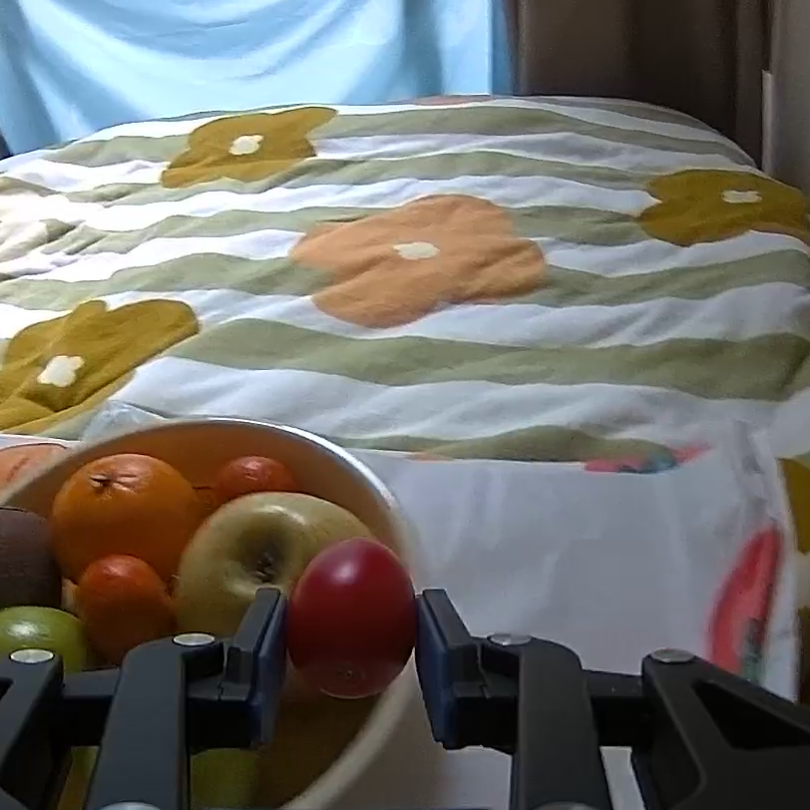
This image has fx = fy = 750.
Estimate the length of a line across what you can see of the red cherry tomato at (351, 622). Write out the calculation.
Real span ≈ 3.1 cm
Endpoints: (351, 539), (351, 697)
Span in pixels = 697 - 539 = 158 px
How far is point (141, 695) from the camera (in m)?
0.083
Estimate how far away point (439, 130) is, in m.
1.054
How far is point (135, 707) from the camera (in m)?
0.080
